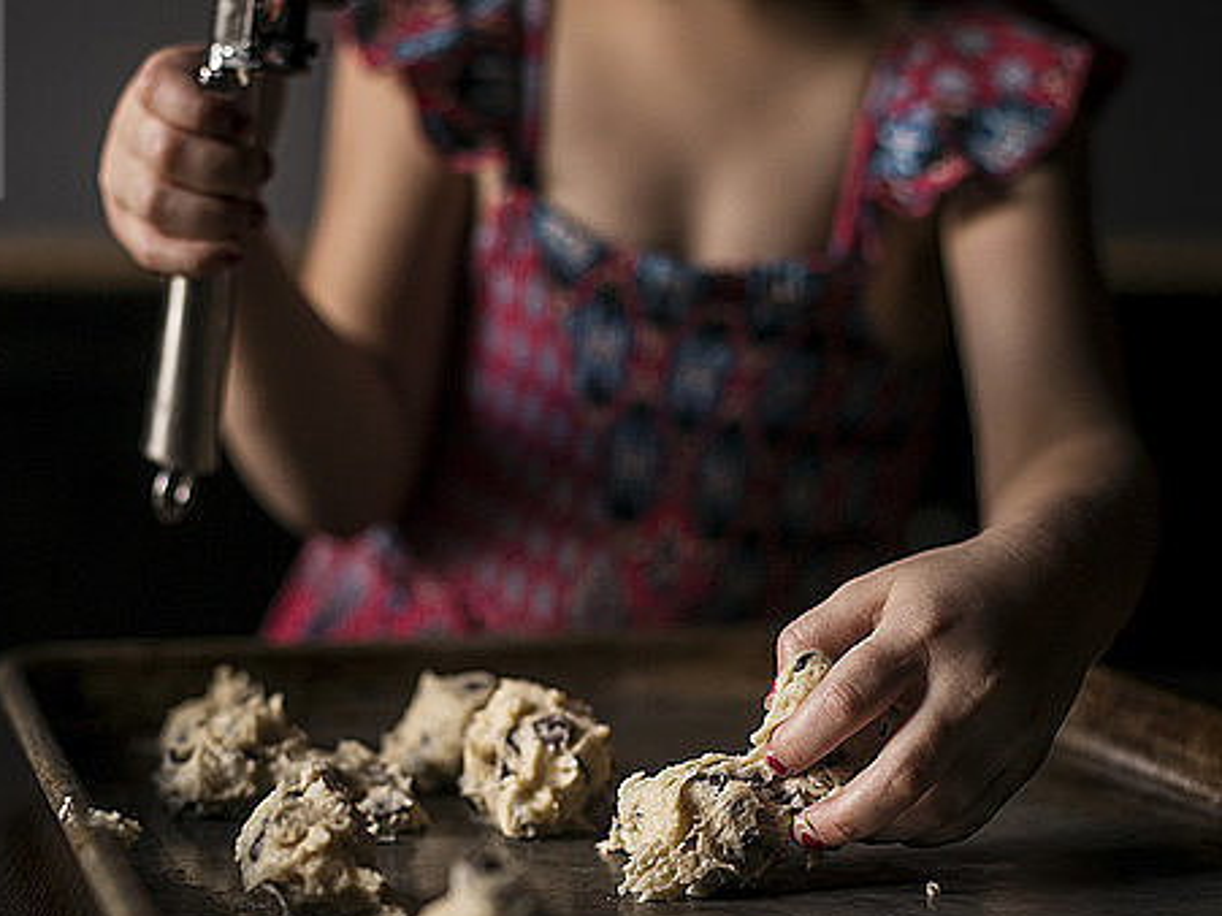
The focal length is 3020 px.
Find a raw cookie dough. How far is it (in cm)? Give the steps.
Pixel: (719, 811)
Opposite edges: (619, 892), (827, 668)
Size in the image = sqrt((827 - 619)^2 + (892 - 668)^2) = 306 px
True size ≈ 8.5 cm
Depth = focal length * true size / size in the image = 3020 * 8.5 / 306 = 83.9 cm
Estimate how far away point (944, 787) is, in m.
0.836
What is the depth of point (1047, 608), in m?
0.853
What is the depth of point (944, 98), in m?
1.192
